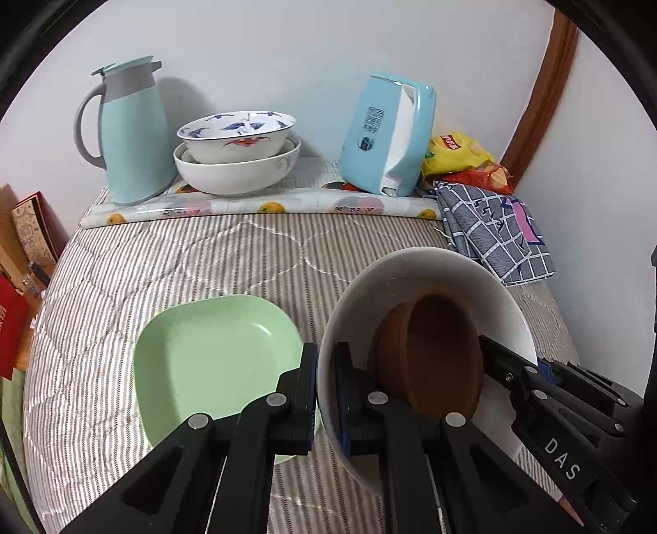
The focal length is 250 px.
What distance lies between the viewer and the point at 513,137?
447 millimetres

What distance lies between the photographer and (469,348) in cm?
11.7

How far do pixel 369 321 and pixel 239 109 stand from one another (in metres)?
0.445

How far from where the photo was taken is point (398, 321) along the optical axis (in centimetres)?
9.8

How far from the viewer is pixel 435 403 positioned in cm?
10.1

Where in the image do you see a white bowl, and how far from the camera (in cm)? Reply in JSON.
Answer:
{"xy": [423, 279], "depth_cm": 12.8}

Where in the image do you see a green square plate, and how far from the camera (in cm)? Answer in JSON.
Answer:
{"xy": [214, 362], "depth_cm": 20.2}

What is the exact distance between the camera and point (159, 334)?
0.595 feet

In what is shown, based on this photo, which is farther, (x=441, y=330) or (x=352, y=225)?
(x=352, y=225)

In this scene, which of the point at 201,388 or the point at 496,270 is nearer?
the point at 201,388

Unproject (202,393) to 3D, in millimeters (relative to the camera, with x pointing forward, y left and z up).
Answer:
(185, 104, -92)

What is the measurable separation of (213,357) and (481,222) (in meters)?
0.385

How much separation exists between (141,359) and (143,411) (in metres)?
0.042

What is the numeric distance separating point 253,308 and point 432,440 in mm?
183

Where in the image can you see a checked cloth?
(497, 230)

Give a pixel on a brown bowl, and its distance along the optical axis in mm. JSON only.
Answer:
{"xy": [431, 349], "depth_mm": 118}

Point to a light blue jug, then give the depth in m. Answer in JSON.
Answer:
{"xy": [132, 136], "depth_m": 0.232}

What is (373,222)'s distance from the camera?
36.3 centimetres

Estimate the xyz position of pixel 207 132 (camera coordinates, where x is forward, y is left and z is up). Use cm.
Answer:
(33.4, 19.7, 25.8)

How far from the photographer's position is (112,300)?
0.729 feet

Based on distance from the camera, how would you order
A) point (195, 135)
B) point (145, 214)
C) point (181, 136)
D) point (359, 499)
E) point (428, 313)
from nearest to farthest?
point (428, 313) → point (359, 499) → point (181, 136) → point (145, 214) → point (195, 135)

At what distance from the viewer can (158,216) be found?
0.292 m
